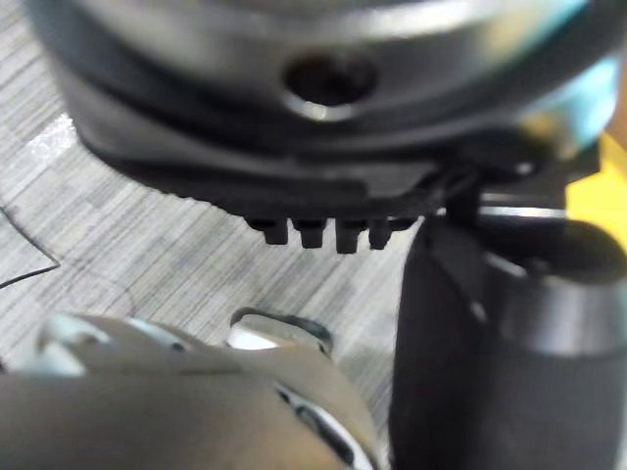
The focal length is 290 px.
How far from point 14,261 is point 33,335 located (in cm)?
13.8

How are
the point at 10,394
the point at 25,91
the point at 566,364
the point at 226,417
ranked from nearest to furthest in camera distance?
1. the point at 566,364
2. the point at 10,394
3. the point at 226,417
4. the point at 25,91

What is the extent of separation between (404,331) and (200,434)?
68 mm

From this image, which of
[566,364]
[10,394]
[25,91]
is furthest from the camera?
[25,91]

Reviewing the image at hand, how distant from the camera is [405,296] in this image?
6.1cm

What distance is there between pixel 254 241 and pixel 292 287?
4.58 inches

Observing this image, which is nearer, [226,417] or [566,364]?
[566,364]

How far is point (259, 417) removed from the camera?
0.108 meters

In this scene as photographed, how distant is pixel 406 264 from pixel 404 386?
28 millimetres

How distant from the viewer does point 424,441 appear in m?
0.060

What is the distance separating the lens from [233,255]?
56.0 cm

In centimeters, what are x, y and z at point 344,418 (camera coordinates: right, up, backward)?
(1.0, -9.6, -16.9)

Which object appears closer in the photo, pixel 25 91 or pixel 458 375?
pixel 458 375

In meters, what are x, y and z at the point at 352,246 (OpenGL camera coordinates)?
(0.012, 0.002, -0.132)

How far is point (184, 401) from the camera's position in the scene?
9.4 centimetres

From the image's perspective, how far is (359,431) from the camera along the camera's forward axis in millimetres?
167

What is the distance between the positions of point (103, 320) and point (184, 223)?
1.478ft

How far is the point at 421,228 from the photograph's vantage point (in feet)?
0.210

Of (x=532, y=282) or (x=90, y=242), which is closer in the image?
(x=532, y=282)

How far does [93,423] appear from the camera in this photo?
70 millimetres

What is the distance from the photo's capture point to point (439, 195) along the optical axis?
0.198 ft

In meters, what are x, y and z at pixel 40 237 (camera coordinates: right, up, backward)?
(-0.521, 0.027, -0.527)
